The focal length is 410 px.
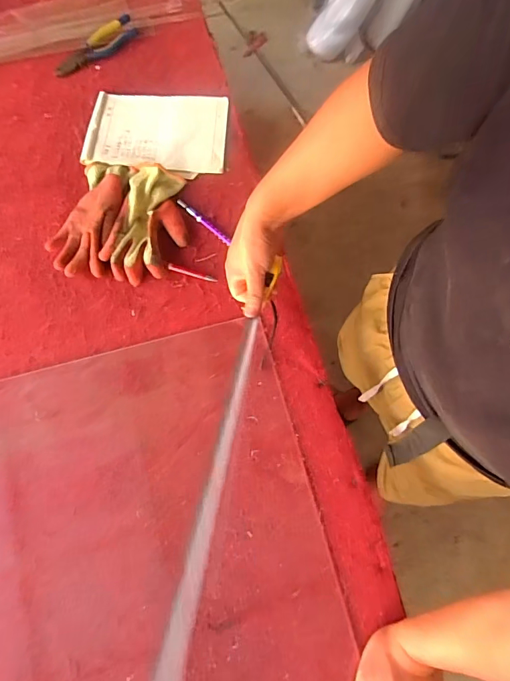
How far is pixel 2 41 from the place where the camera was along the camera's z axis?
0.888 meters

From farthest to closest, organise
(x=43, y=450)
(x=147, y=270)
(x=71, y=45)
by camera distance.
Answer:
(x=71, y=45), (x=147, y=270), (x=43, y=450)

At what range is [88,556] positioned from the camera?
599 mm

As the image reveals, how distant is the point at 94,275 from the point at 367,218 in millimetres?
1319

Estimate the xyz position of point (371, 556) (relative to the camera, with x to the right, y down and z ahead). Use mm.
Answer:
(168, 312, 599)

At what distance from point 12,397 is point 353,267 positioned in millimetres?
1407

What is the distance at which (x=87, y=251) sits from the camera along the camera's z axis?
71.1 cm

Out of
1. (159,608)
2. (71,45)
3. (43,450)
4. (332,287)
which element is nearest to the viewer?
(159,608)

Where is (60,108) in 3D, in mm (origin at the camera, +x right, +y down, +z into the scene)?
(-395, -471, 840)

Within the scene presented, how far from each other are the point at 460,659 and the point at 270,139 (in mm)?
2014

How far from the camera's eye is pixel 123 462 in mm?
639

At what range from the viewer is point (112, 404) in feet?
2.174

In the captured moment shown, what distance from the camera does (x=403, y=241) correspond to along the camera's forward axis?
176.9 cm

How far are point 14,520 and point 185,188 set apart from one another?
617mm

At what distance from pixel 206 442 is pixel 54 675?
1.204 feet

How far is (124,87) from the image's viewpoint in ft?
2.787

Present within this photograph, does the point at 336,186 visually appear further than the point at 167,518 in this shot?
No

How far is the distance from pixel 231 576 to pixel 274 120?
76.87 inches

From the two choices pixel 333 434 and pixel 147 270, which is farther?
pixel 147 270

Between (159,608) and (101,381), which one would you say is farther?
(101,381)

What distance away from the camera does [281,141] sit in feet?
6.557

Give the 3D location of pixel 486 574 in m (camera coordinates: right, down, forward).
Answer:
(0.760, 0.765, 1.357)

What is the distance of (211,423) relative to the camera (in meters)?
0.649
